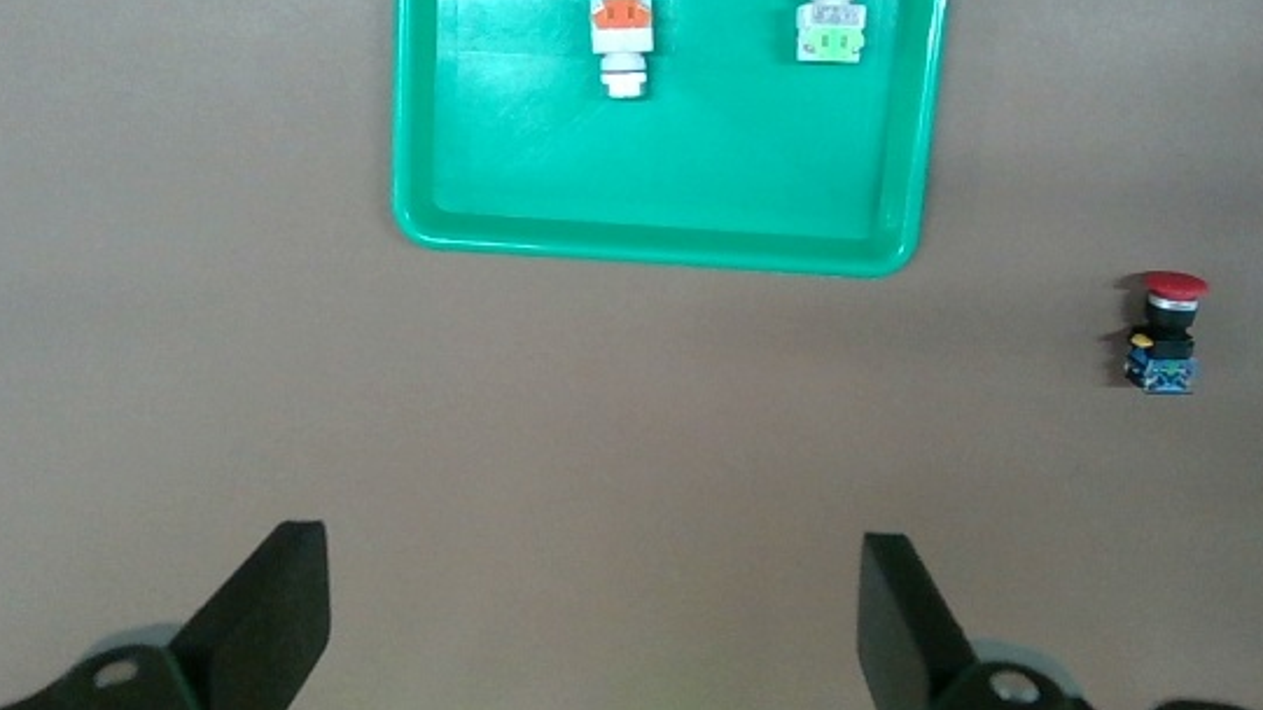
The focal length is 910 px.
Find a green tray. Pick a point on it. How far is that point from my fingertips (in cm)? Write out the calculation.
Where the fingertips would meet: at (595, 585), depth ≈ 16.4 cm
Green tray: at (762, 157), depth ≈ 59.7 cm
Forward = object depth − fingertip depth = 59.7 − 16.4 = 43.3 cm
Right of the fingertips ≈ 8.3 cm
Down from the fingertips ≈ -11.9 cm
Distance = √(forward² + right² + down²) = √(43.3² + 8.3² + (-11.9)²) = 45.7 cm
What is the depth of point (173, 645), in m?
0.116
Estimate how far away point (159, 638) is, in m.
0.651
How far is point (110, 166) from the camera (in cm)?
59.1
